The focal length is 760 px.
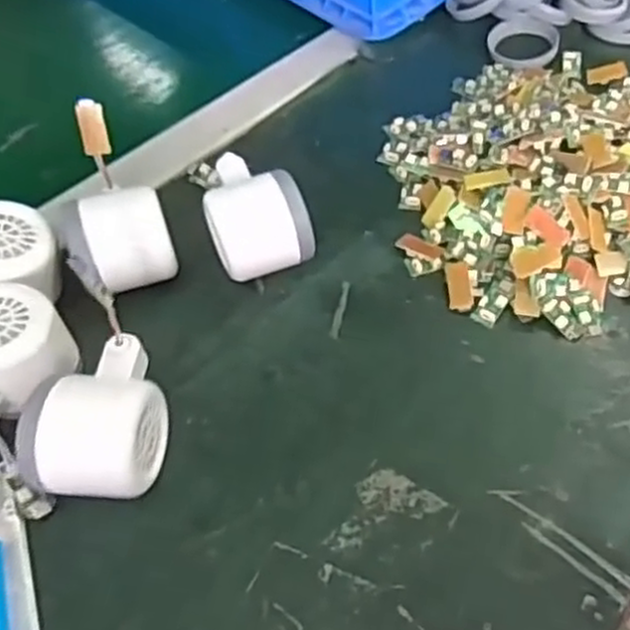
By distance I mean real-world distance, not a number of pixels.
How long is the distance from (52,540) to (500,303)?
0.280 metres

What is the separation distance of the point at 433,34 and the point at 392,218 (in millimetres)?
221

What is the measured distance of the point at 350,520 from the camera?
39.1cm

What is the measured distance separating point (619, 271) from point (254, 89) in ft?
1.043

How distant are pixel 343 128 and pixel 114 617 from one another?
1.220ft

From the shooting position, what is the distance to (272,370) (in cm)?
45.3

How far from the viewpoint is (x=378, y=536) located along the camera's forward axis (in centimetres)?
38.3

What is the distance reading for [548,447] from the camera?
402 mm

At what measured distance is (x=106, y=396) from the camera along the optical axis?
1.289 ft

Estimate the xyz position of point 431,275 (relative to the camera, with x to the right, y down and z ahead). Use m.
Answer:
(0.079, -0.025, 0.485)

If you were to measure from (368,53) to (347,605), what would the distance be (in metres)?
0.444

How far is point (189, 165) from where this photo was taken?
0.556 meters

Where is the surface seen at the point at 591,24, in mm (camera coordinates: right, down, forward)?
(236, -245, 616)

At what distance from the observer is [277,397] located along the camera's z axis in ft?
1.452

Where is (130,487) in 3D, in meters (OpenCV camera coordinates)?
(-0.086, 0.085, 0.385)

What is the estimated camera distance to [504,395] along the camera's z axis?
0.426m

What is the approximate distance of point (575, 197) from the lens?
469 mm
